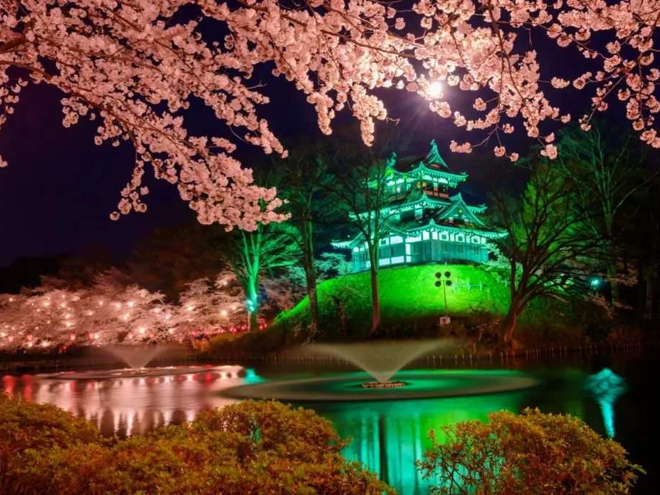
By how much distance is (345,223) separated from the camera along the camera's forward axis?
43055 mm

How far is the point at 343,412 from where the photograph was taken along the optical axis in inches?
535

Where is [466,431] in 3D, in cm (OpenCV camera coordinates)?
(127, 171, 510)

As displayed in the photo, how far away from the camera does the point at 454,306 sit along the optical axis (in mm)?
42430

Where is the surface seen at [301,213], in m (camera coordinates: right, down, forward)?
(-2.14, -2.58, 41.70)

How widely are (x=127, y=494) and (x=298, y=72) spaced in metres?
5.15

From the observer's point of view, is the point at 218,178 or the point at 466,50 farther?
the point at 218,178

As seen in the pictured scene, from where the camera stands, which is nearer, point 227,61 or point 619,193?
point 227,61

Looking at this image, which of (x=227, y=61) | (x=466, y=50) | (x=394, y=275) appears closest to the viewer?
(x=466, y=50)

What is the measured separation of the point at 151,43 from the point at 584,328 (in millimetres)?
35998

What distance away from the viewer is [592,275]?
38.6 metres

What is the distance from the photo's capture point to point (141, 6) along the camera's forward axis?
286 inches

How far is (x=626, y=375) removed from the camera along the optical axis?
19.5m

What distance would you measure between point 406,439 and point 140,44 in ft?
26.2

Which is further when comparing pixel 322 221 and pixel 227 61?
pixel 322 221

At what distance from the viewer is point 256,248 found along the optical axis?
45.4 m

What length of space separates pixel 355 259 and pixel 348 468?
162ft

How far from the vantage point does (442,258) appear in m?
47.6

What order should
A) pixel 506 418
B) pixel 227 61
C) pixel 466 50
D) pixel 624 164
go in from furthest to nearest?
pixel 624 164 → pixel 227 61 → pixel 466 50 → pixel 506 418

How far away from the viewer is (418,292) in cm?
4476

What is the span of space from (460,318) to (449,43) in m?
33.5

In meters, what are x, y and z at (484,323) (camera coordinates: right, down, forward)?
(9.94, 4.90, 35.37)

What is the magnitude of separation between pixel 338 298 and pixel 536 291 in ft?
51.0
